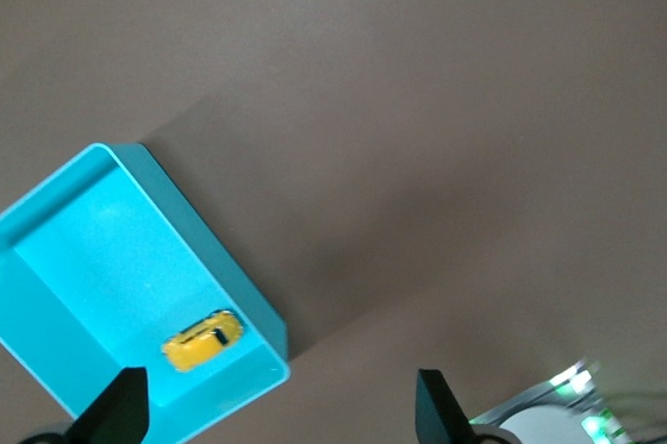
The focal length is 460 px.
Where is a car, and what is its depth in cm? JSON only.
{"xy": [203, 342], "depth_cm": 56.3}
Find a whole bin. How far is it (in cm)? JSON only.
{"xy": [0, 270], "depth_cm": 54.6}
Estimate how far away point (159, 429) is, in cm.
58.3
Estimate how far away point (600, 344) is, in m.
0.607
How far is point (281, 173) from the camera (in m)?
0.554
